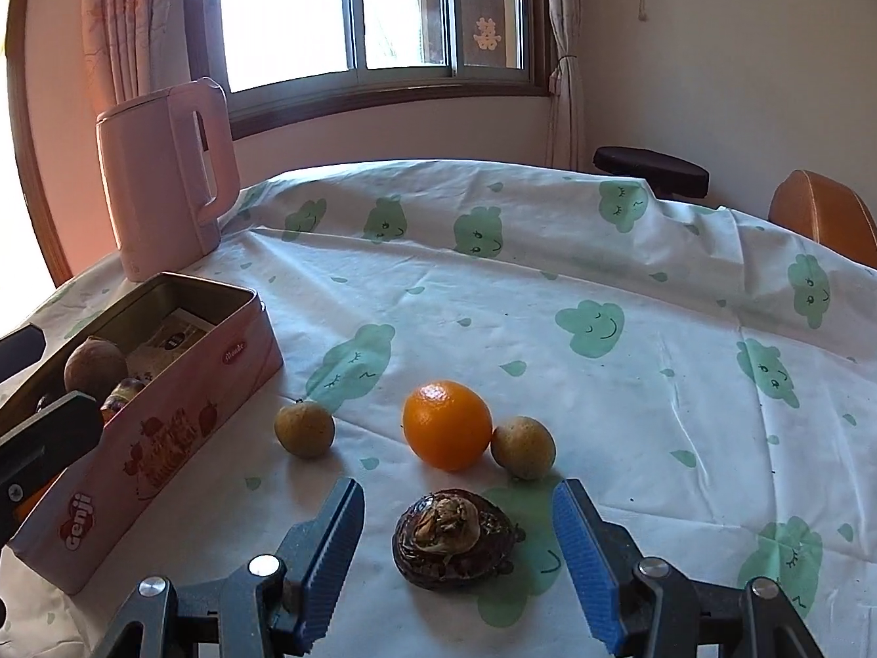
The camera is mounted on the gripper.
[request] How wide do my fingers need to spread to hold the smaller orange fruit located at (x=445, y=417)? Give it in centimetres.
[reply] 3.9 centimetres.
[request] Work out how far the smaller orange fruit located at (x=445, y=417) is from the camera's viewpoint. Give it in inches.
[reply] 6.2 inches.
